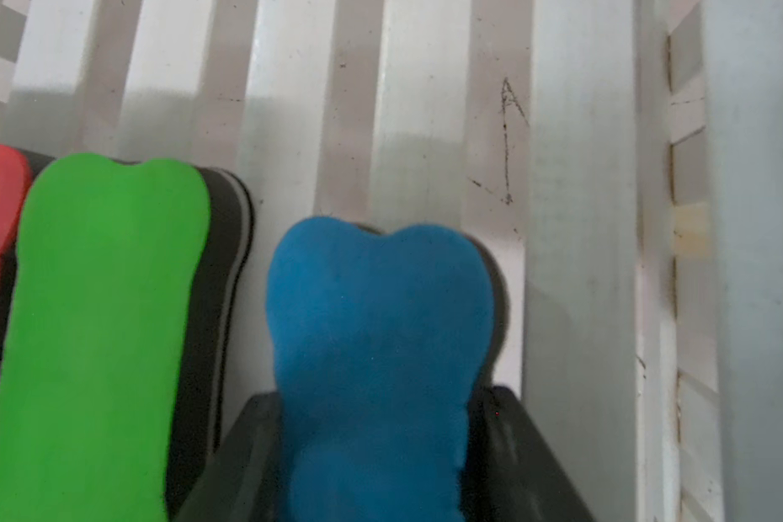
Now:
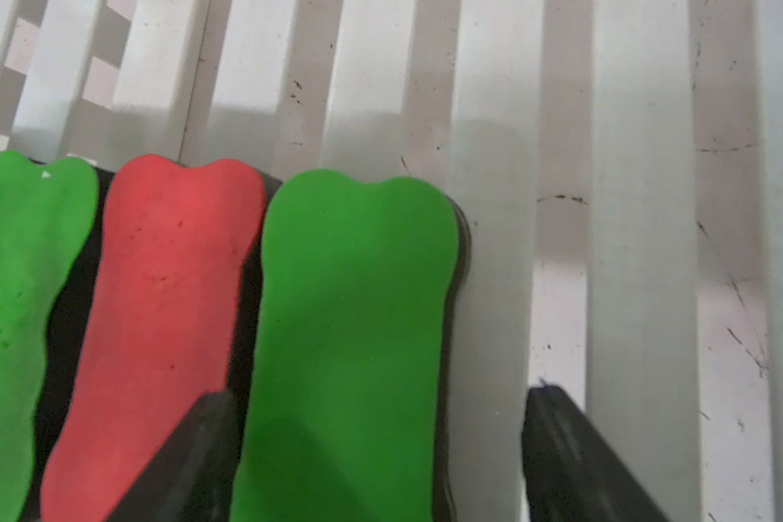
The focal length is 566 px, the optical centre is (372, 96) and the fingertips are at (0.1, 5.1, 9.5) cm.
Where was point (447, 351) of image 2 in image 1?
[206, 331]
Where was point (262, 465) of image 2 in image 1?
[5, 458]
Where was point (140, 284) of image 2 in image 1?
out of view
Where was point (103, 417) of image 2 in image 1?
out of view
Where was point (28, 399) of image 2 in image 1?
out of view
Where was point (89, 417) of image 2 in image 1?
out of view
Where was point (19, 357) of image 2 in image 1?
out of view
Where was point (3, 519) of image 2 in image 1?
out of view
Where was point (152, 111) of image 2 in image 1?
out of view
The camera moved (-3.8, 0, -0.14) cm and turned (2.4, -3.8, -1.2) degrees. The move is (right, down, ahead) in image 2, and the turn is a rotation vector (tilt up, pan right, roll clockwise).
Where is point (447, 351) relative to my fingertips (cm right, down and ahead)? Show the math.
Match in image 1: (206, 331)
Lens distortion: small
Corrected for the turn = (206, 331) rotated by (-2.4, 3.8, 1.2) degrees = (238, 352)
Shift in x = 238 − 447 = -209 px
Pixels from centre = 238 − 372 = -134 px
Depth = (focal length × move right − pixels from centre × move ahead) ÷ shift = (566 × (-3.8) − (-134) × (-0.14)) ÷ (-209) = (-2150.8 − 18.76) ÷ (-209) = -2169.56 ÷ (-209) = 10.4 cm
Right of the camera ≈ 1.4 cm
Down from the camera ≈ 4.4 cm
From the fingertips = (right, down, depth) − fingertips = (1.4, 4.4, 10.4) − (0.1, 5.1, 9.5) = (1.3, -0.7, 0.9) cm
Between the fingers? maybe
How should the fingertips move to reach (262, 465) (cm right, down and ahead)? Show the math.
Match in image 1: (5, 458)
Lens distortion: small
Corrected for the turn = (5, 458) rotated by (-2.4, 3.8, 1.2) degrees = (40, 469)
Shift in x = 40 − 262 = -222 px
Pixels from centre = 40 − 372 = -332 px
Depth = (focal length × move right − pixels from centre × move ahead) ÷ shift = (566 × (-3.8) − (-332) × (-0.14)) ÷ (-222) = (-2150.8 − 46.48) ÷ (-222) = -2197.28 ÷ (-222) = 9.9 cm
Right of the camera ≈ -1.9 cm
Down from the camera ≈ 6.0 cm
From the fingertips = (right, down, depth) − fingertips = (-1.9, 6.0, 9.9) − (0.1, 5.1, 9.5) = (-2.0, 0.9, 0.4) cm
Between the fingers? maybe
